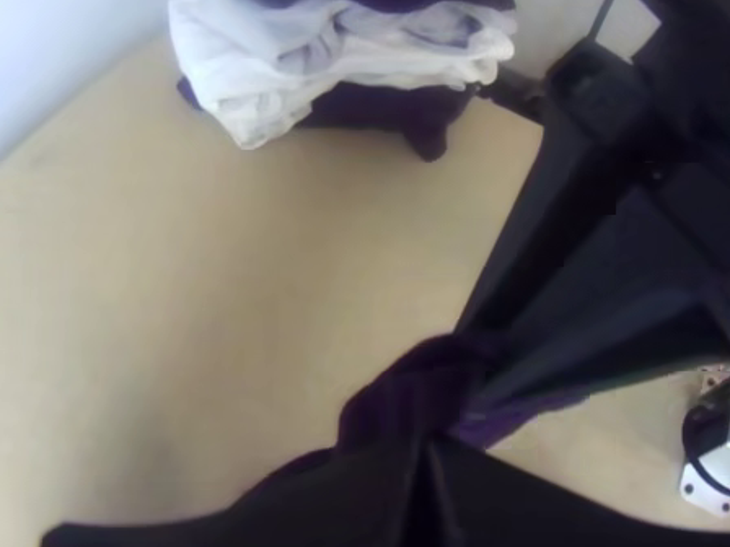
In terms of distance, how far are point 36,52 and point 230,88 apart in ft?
0.98

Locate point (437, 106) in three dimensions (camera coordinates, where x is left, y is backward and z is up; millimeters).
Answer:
(-63, -485, 150)

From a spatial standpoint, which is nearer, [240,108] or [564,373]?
[564,373]

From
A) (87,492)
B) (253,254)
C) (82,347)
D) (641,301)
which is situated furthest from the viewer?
(253,254)

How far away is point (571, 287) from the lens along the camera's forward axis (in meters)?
0.13

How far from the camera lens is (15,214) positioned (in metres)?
0.42

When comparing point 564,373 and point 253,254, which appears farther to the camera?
point 253,254

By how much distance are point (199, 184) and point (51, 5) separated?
31.2 centimetres

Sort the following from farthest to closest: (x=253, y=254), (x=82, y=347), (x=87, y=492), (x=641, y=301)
(x=253, y=254) > (x=82, y=347) > (x=87, y=492) > (x=641, y=301)

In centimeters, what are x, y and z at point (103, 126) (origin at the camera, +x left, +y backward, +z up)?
(25.4, -48.8, 14.3)

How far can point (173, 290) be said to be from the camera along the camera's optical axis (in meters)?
0.40

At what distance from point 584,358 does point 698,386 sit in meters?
0.35

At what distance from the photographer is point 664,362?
0.405 ft

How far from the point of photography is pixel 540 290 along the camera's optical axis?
0.15m

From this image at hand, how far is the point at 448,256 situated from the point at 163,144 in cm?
27.4

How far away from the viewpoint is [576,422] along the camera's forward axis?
0.37 meters

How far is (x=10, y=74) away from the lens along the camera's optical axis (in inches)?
19.54

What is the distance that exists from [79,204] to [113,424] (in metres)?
0.20

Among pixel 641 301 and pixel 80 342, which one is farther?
pixel 80 342

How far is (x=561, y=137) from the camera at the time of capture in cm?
14.7

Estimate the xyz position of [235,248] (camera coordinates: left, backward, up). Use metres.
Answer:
(0.100, -0.426, 0.020)

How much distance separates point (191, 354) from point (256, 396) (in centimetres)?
5.6

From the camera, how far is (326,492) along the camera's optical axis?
0.07m
